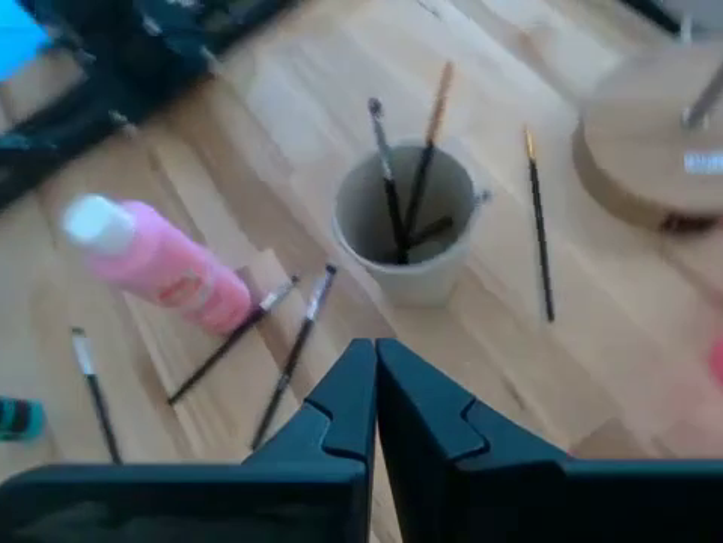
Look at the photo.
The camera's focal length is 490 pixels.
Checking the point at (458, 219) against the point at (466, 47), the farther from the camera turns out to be the point at (466, 47).
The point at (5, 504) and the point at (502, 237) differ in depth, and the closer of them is the point at (5, 504).
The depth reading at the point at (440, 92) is 16.3 inches.
